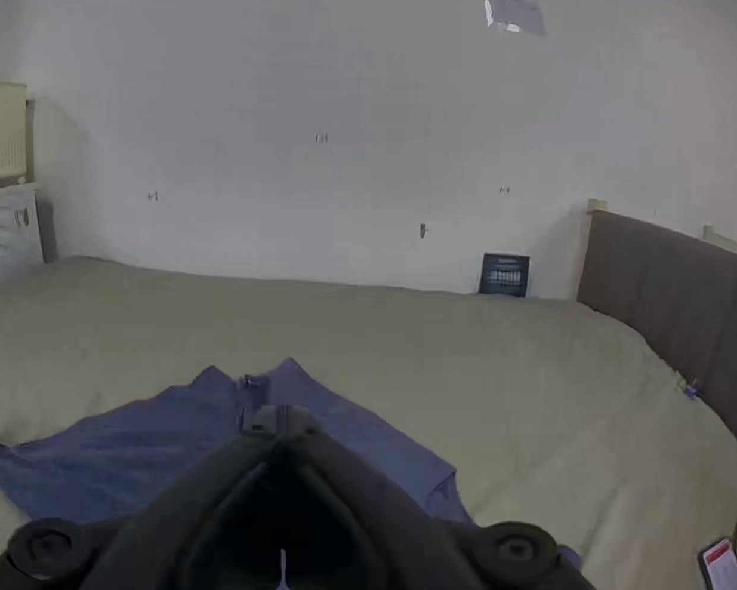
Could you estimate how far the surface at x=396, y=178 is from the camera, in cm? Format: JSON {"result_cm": 103.4}
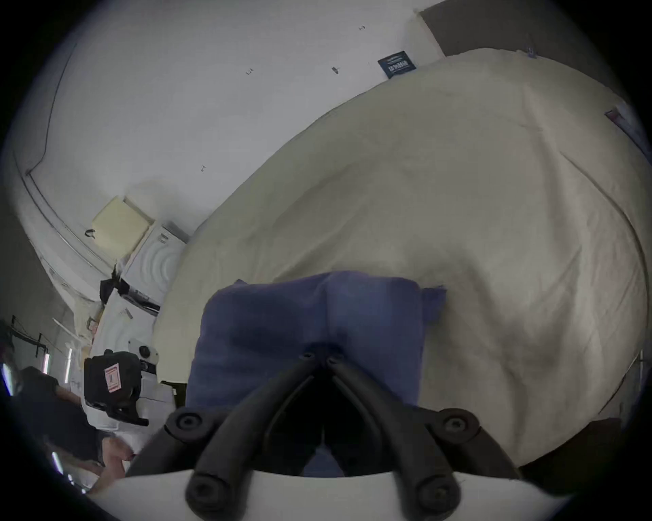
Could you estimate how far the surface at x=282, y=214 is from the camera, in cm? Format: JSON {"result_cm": 31.1}
